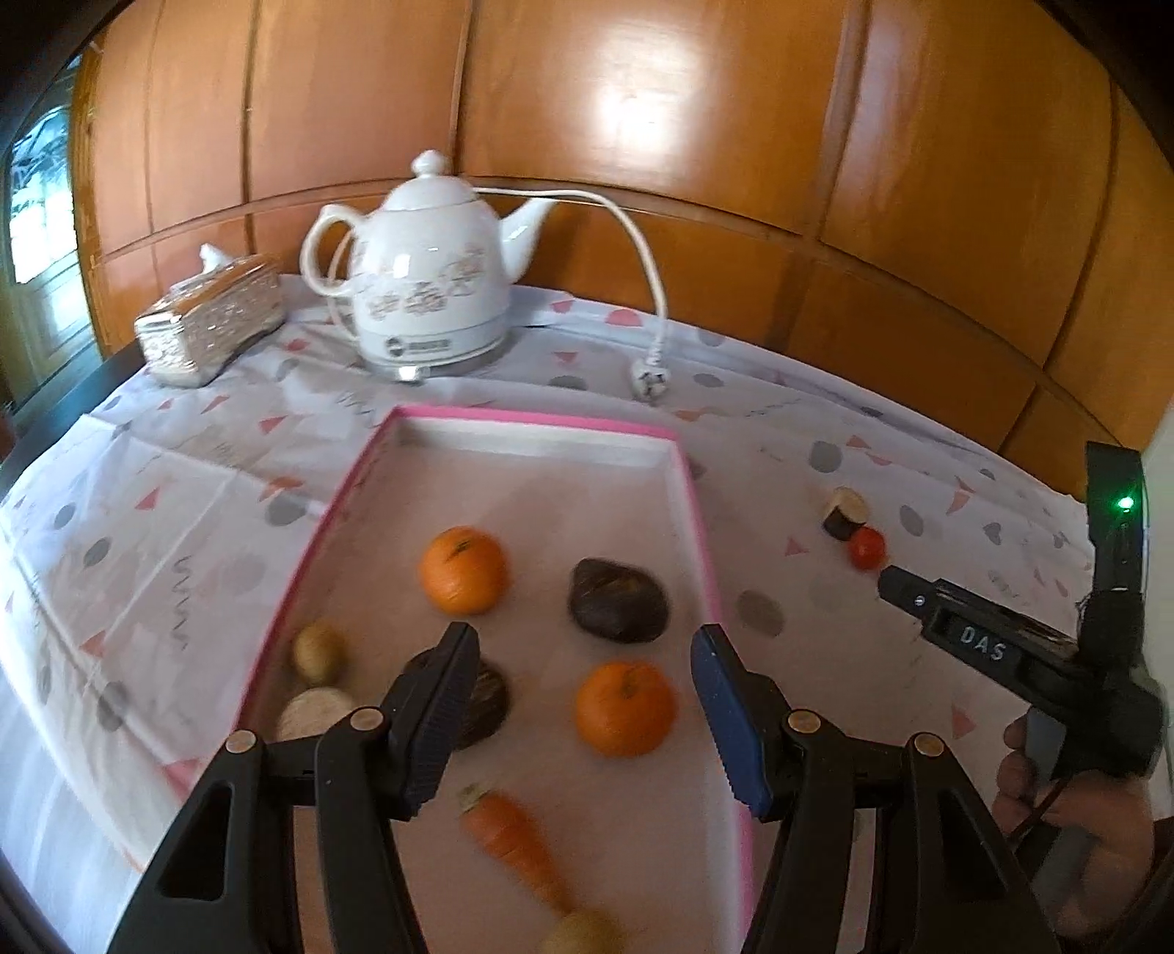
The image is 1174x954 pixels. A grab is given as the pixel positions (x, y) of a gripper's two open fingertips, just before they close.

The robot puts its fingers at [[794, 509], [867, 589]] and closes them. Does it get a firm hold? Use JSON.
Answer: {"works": false, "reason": "misses"}

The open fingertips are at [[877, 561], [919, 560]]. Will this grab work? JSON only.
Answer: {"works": false, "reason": "finger_hits_object"}

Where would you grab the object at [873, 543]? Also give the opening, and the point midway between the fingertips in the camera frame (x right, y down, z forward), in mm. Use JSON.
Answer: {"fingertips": [[817, 497], [887, 569]], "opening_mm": 77, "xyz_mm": [193, 16, 281]}

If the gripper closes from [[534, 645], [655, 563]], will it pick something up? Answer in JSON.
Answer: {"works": true}

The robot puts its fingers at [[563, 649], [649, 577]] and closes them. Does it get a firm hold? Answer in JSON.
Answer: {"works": true}

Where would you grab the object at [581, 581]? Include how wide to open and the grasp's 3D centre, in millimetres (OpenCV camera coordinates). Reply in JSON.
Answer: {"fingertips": [[542, 651], [665, 573]], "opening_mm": 76, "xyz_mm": [12, 47, 208]}

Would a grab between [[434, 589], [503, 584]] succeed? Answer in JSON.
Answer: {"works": false, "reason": "too_narrow"}

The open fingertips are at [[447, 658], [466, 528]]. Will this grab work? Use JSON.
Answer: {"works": true}

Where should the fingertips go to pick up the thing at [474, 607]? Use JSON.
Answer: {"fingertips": [[405, 597], [531, 576]]}

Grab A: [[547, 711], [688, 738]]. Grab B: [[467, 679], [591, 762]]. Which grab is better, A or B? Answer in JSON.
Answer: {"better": "A", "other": "finger_hits_object"}

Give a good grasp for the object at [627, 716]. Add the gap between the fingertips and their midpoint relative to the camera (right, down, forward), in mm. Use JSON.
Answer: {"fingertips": [[554, 688], [686, 754]], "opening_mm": 61, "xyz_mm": [15, 85, 166]}

